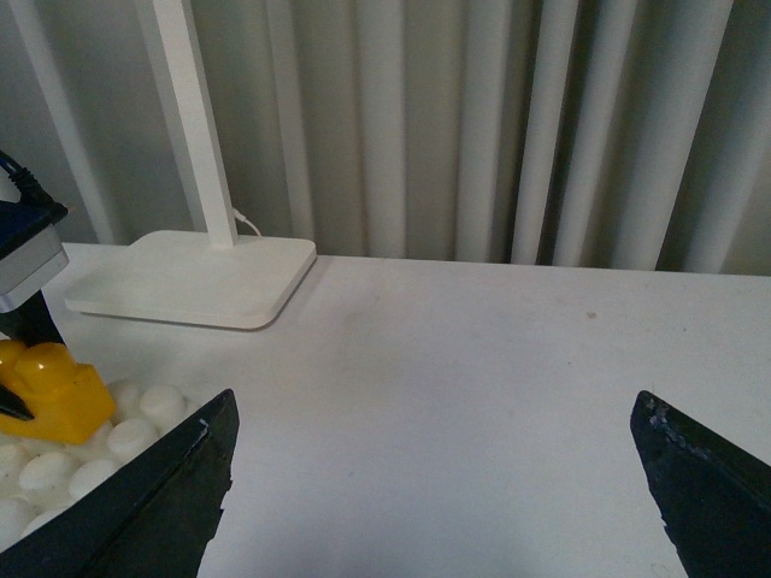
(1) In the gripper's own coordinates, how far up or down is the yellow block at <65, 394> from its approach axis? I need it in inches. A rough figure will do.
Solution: Go 4 in down.
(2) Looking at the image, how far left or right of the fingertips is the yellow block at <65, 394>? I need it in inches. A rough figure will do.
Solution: 7 in left.
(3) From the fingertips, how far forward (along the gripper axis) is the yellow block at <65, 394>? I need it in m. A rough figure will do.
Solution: Something like 0.11 m.
